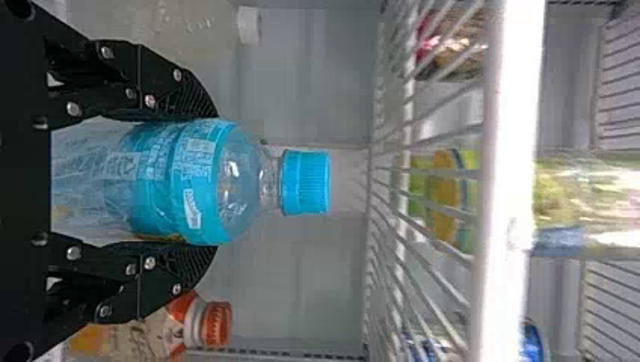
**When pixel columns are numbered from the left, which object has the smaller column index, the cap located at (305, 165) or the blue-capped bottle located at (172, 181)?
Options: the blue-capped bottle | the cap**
the blue-capped bottle

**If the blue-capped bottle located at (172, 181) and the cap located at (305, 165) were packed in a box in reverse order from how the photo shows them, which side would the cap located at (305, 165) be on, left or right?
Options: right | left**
left

